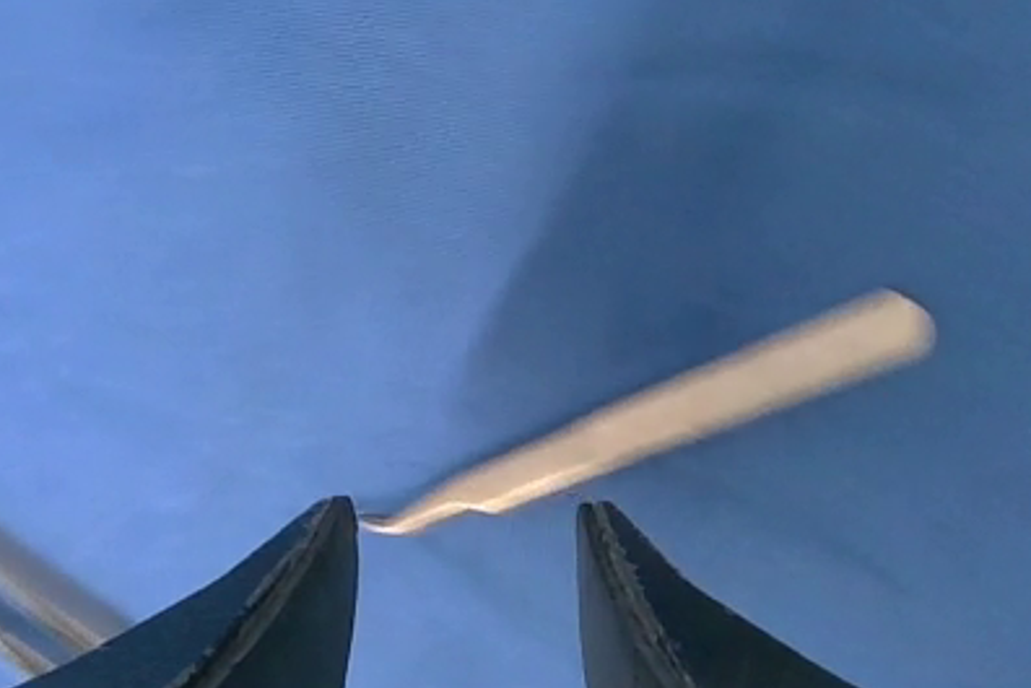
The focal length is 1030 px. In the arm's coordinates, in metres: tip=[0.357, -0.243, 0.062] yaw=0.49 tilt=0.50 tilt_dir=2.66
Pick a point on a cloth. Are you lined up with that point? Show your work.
Cloth: at (198, 81)
Going straight down, the gripper lands at: (541, 408)
Offset right in the picture ≈ -0.061 m
Offset up in the picture ≈ 0.053 m
Picture right, in the arm's axes = (cos(yaw), sin(yaw)) = (cos(0.49), sin(0.49)) = (0.882, 0.471)
Picture up, in the arm's axes = (-sin(yaw), cos(yaw)) = (-0.471, 0.882)
Move = offset right × picture right + offset up × picture up = -0.061 × (0.882, 0.471) + 0.053 × (-0.471, 0.882) = (-0.079, 0.018) m
Goal = tip + move = (0.357, -0.243) + (-0.079, 0.018) = (0.278, -0.225) m
Length of the move = √((-0.079)² + 0.018²) = 0.081 m
Lined up (within 0.02 m)? 0.081 ≥ 0.02, so no
